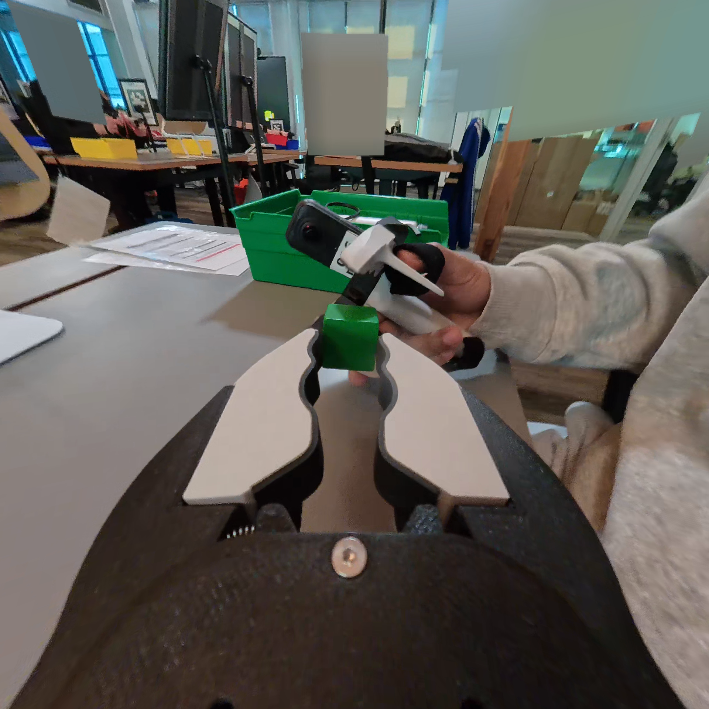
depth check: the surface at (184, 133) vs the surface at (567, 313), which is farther The surface at (184, 133)
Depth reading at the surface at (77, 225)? ~207cm
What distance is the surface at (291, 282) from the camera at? ~45cm
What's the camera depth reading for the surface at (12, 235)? ~289cm
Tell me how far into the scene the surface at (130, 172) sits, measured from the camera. ~198cm
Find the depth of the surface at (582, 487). ~23cm
